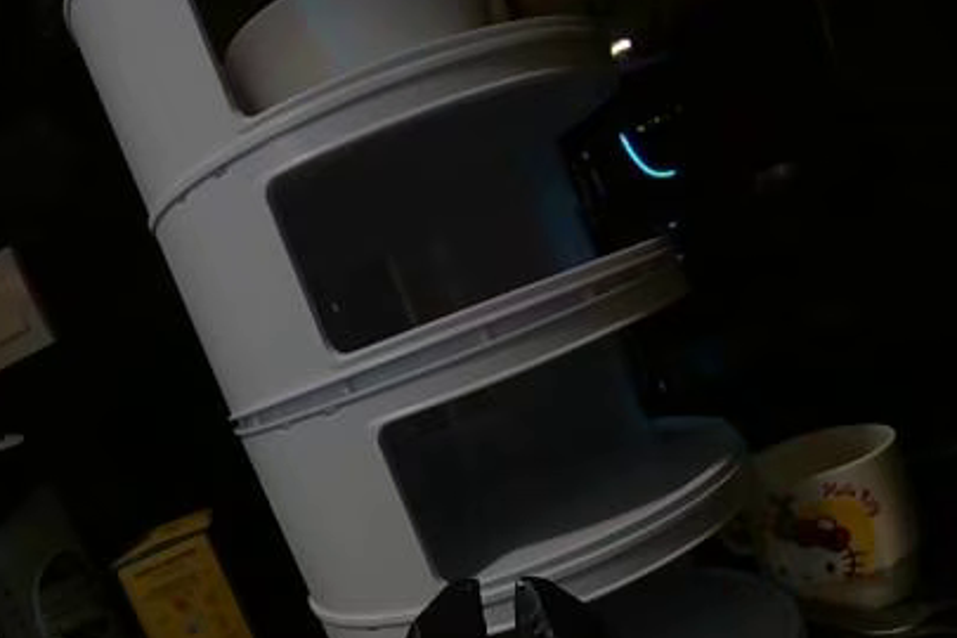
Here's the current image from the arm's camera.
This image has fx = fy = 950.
Q: Do you know how wide the white mug is?
A: Approx. 7.9 cm.
Q: camera to the white mug distance pls
A: Approx. 48.3 cm.
